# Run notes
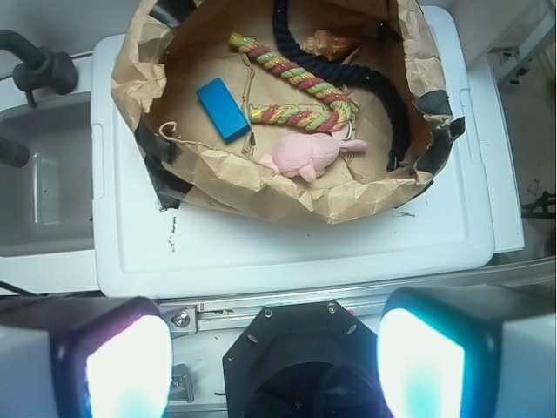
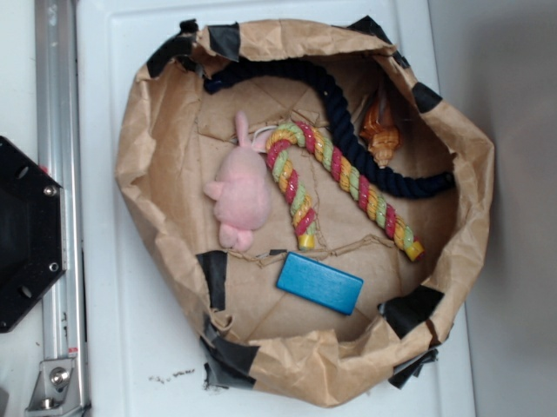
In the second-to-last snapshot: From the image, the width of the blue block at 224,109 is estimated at 1.2 inches.
